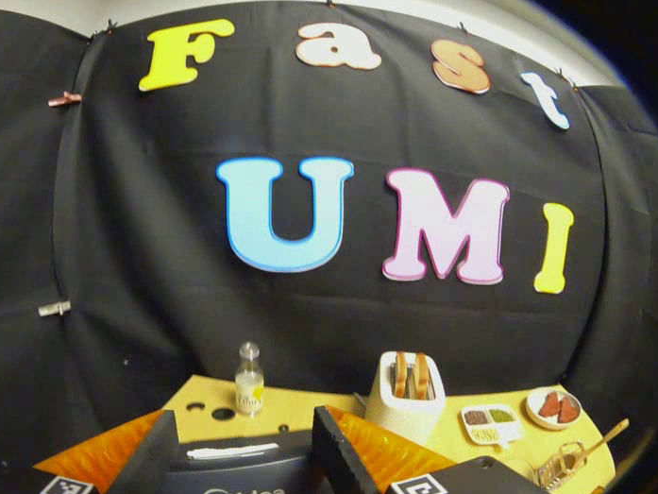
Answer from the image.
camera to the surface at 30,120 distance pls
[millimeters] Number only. 444
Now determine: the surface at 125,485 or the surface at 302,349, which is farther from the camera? surface at 302,349
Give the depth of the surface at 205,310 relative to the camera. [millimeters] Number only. 692
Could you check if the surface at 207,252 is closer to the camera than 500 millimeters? No
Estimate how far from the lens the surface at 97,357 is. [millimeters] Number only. 624
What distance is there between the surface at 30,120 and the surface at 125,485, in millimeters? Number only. 962
